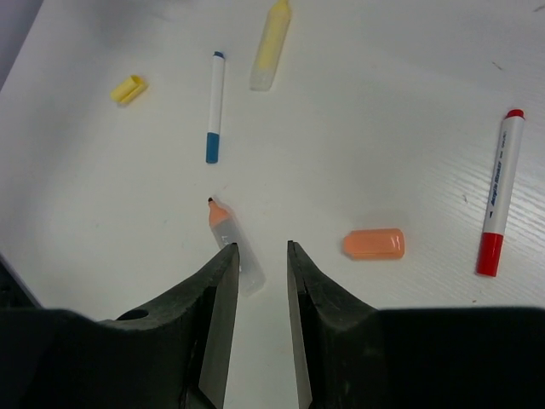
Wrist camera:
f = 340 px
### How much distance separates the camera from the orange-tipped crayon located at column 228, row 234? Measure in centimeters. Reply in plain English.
That's 31.8 centimetres.

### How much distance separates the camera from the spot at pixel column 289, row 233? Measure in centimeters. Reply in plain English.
That's 30.6 centimetres.

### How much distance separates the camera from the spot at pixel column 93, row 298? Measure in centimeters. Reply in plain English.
That's 39.5 centimetres.

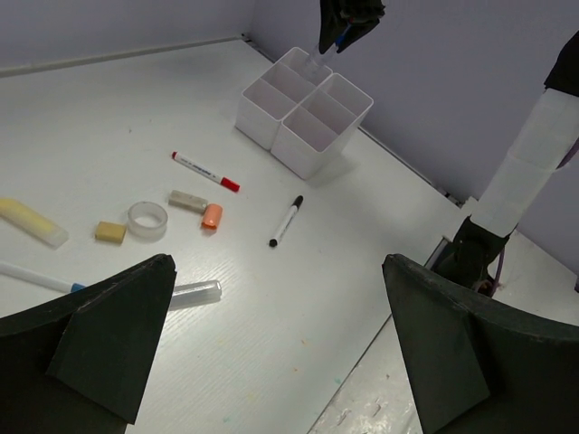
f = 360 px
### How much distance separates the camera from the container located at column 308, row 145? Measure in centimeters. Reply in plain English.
That's 60.2 centimetres.

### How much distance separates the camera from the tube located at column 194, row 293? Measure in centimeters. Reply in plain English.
That's 43.5 centimetres.

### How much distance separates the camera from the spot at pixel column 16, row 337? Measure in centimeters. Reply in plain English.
That's 6.7 centimetres.

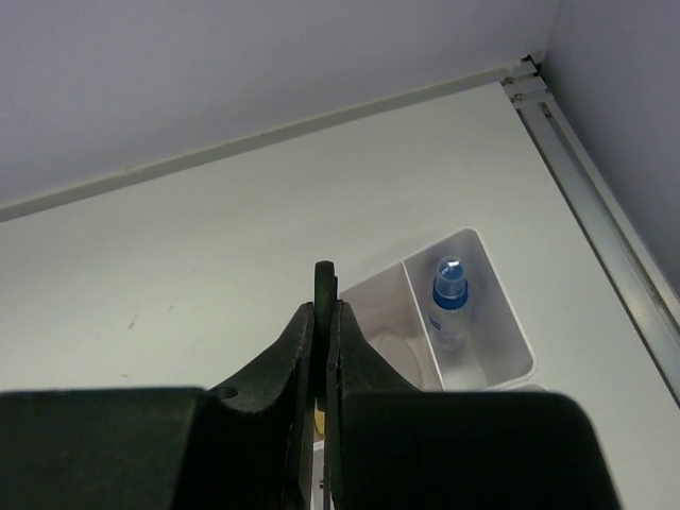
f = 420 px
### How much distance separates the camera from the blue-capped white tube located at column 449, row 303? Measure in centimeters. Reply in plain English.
That's 27.2 centimetres.

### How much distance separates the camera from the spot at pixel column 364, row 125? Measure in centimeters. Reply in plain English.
That's 49.6 centimetres.

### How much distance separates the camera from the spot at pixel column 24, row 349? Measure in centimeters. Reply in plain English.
That's 43.7 centimetres.

